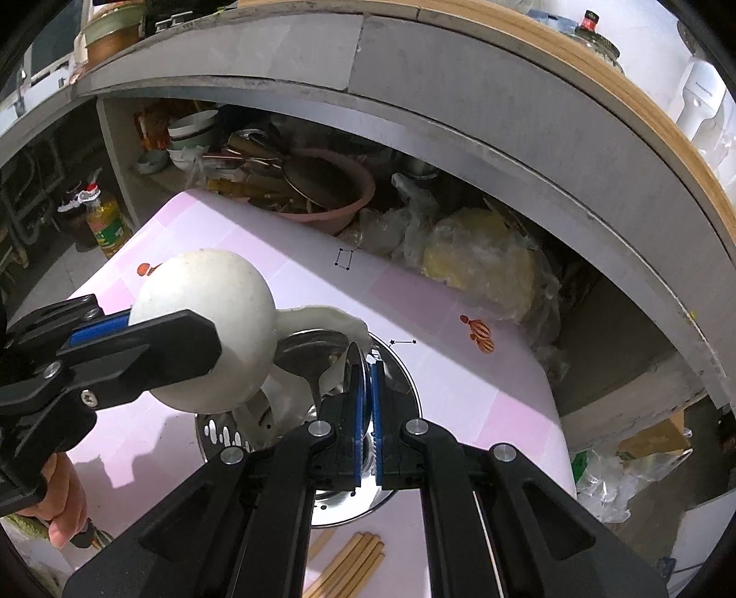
### Quick one: depth of the thin metal utensil at (357, 364)? Round it.
~11 cm

### Quick one: depth of the spot at (441, 227)? Round it.
~36 cm

### Quick one: depth of the grey counter at (460, 115)? Round it.
~12 cm

